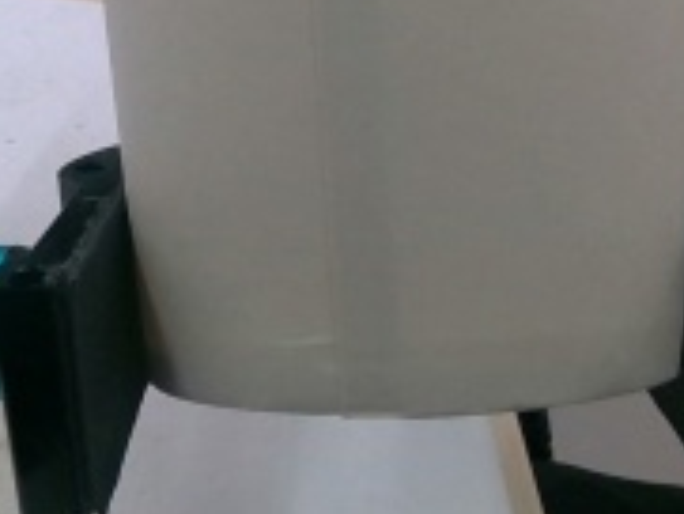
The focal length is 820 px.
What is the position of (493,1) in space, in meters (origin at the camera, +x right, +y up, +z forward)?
(0.013, 0.022, 0.070)

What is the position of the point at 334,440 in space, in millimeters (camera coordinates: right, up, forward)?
(-3, -55, 254)

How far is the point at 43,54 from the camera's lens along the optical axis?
440 millimetres

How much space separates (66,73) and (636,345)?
15.73 inches

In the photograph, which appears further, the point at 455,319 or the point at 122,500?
the point at 122,500

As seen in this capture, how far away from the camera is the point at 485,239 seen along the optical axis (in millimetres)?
75

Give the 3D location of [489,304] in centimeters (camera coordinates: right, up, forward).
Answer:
(1.3, -0.4, 7.6)

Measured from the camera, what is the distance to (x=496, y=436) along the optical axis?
26.9 cm

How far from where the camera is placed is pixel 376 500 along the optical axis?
0.238 metres

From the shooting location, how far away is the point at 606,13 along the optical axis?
0.236 feet

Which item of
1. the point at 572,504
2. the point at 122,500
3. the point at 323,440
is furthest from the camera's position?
the point at 572,504

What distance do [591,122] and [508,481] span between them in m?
0.198

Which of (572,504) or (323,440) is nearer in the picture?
(323,440)

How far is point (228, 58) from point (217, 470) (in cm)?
18.3

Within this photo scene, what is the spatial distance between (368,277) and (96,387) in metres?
0.028

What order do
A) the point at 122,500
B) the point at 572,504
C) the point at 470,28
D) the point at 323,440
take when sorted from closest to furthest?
the point at 470,28 < the point at 122,500 < the point at 323,440 < the point at 572,504

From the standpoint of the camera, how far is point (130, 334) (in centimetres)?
8.7

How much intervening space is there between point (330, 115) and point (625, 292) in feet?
0.109

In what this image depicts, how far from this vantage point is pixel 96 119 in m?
0.391

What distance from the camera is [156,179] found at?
8.0cm

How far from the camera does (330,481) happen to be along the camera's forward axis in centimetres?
24.0
